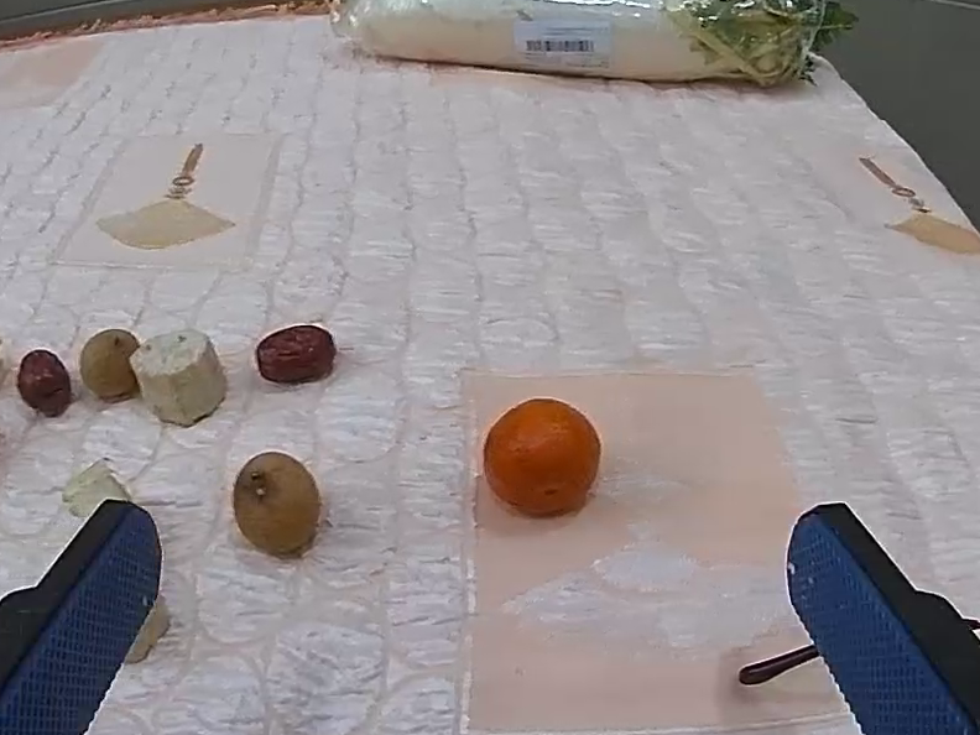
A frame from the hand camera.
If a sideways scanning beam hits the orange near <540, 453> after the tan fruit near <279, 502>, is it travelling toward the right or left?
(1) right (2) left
1

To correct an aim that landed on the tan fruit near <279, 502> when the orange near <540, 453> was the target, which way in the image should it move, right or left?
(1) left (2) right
2

